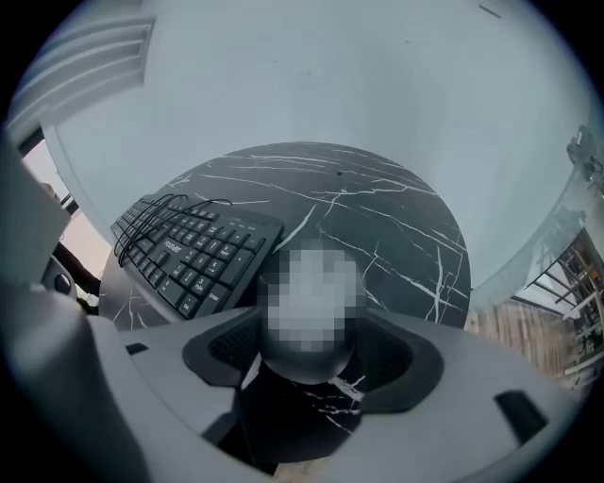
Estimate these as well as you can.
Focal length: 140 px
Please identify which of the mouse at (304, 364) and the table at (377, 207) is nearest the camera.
mouse
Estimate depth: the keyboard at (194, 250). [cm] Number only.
12.5
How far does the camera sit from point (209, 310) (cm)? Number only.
9.0
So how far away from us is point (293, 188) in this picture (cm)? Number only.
25.9
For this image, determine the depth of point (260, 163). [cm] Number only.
37.7
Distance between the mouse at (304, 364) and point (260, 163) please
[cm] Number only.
44.4
